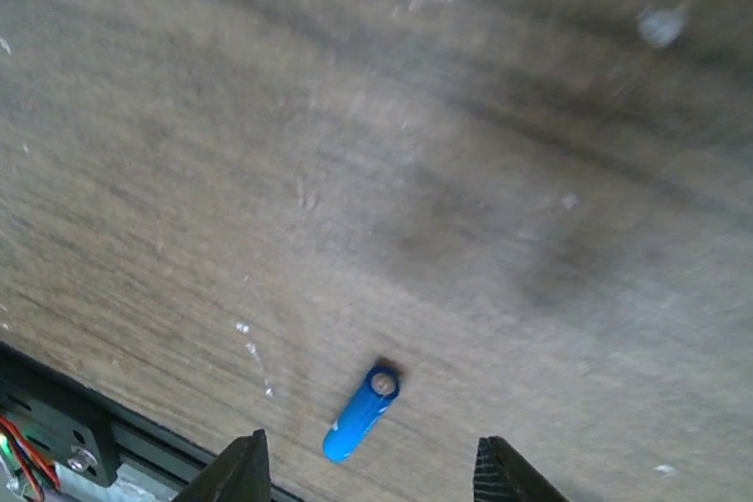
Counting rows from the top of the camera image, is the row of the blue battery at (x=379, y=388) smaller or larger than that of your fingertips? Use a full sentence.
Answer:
The row number is smaller for the blue battery at (x=379, y=388).
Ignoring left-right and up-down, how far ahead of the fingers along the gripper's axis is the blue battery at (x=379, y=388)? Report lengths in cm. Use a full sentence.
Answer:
Depth-wise, along the approach, the blue battery at (x=379, y=388) lies in front of the fingers by 3.8 cm.
